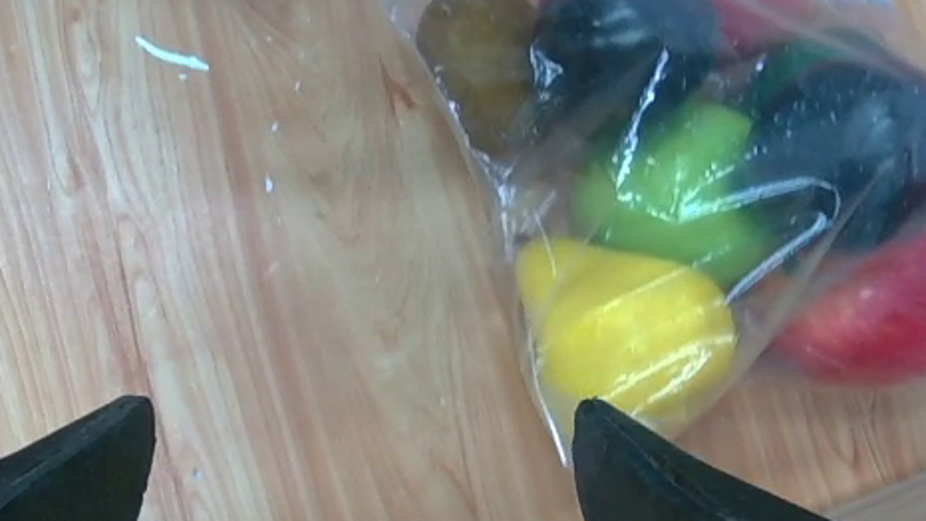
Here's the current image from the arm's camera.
1. Seen from the wrist camera, if the arm fetches the red apple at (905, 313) and brings it back to the gripper's starting point, is the trip out a move to the left?
No
2. The red apple should sit in the middle of the final image. Trimming is not allowed, only adding canvas: which side, left or right?
Right
